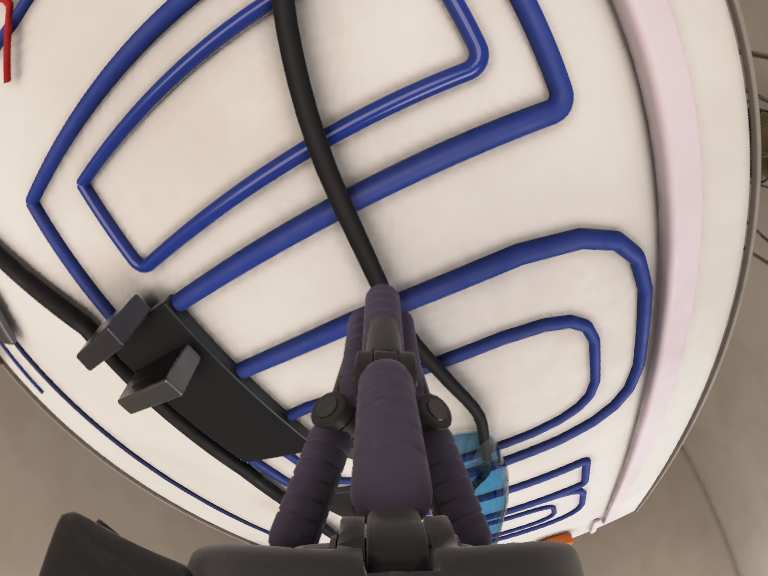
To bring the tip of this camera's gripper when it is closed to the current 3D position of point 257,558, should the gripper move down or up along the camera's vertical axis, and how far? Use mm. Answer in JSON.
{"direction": "down", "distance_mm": 19}

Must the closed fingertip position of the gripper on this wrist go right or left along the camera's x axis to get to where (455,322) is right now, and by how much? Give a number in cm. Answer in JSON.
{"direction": "right", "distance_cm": 5.6}

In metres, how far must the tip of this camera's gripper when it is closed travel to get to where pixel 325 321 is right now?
0.12

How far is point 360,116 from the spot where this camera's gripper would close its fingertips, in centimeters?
11.2

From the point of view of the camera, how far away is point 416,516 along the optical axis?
0.133 feet

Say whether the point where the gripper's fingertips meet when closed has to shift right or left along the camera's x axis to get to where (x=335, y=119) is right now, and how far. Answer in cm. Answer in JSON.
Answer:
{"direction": "left", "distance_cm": 2.6}

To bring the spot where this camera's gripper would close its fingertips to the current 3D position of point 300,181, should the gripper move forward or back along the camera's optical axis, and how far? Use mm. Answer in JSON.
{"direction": "forward", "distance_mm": 57}

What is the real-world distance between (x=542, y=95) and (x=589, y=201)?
81 mm

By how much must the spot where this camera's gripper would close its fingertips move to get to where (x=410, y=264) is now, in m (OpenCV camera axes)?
(0.019, -0.031, 0.089)

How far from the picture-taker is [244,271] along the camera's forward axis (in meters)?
0.21

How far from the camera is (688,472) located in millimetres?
1326

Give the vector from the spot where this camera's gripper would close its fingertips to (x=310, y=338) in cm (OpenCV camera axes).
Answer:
(-5.5, 2.2, 11.2)

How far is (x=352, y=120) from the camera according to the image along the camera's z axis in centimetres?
16.1

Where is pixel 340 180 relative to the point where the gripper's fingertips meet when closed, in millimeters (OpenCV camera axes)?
(-23, -74, 41)

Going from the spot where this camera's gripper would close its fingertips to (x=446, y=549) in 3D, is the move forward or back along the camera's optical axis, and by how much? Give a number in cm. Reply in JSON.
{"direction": "back", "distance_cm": 9.9}

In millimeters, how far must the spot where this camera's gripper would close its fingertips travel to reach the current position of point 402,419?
72

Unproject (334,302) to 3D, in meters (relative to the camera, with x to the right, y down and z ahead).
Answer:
(-0.036, 0.010, 0.235)

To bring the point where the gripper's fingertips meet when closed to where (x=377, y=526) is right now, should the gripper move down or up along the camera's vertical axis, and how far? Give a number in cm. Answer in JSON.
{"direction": "down", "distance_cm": 1.7}

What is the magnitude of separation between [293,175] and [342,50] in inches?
3.14

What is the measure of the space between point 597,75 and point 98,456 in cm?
91.4
